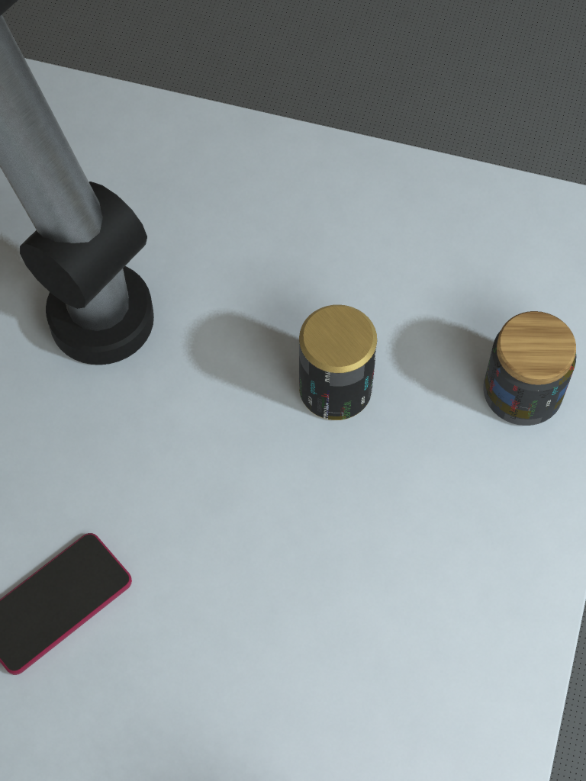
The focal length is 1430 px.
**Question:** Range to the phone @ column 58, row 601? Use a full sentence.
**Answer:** The distance from the camera to the phone @ column 58, row 601 is 1.34 metres.

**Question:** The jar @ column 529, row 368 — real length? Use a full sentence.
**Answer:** The estimated length of the jar @ column 529, row 368 is 0.12 metres.

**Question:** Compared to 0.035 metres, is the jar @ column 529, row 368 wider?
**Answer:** Yes.

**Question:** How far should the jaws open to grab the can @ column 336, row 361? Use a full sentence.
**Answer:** The width of the can @ column 336, row 361 is 0.07 metres.

